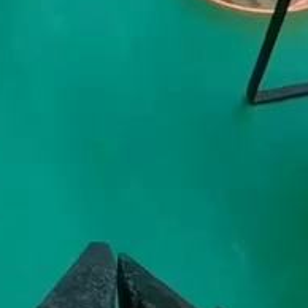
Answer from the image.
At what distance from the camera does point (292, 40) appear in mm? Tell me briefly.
447mm, roughly.

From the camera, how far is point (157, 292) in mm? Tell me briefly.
About 81mm from the camera.

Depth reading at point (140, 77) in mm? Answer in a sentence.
The depth is 405mm.

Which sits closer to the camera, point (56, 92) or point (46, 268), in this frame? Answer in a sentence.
Point (46, 268) sits closer.

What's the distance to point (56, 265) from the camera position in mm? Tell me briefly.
Somewhere near 308mm.

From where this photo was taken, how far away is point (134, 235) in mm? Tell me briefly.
Depth: 328mm.

